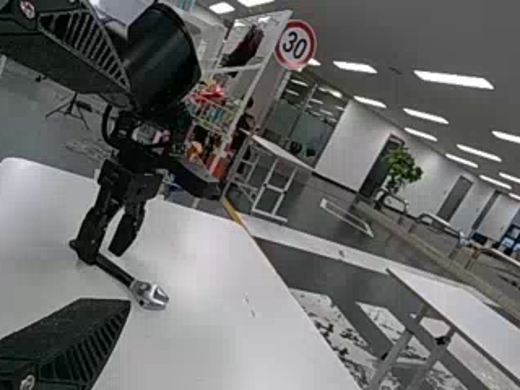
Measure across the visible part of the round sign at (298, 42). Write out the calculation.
True span ~ 42.7 cm
Edge pixels: (286, 67), (307, 25)
Span in the image = sqrt((307 - 286)**2 + (67 - 25)**2) = 47 px
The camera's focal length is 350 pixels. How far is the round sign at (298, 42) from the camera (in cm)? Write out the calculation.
Distance from the camera = focal length * true span / span in the image = 350 * 42.7 / 47 = 318.0 cm
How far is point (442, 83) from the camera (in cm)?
519.8
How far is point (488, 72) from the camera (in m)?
4.171
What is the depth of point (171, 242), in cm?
72.7
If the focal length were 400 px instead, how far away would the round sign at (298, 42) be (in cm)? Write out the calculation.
Distance from the camera = focal length * true span / span in the image = 400 * 42.7 / 47 = 363.4 cm
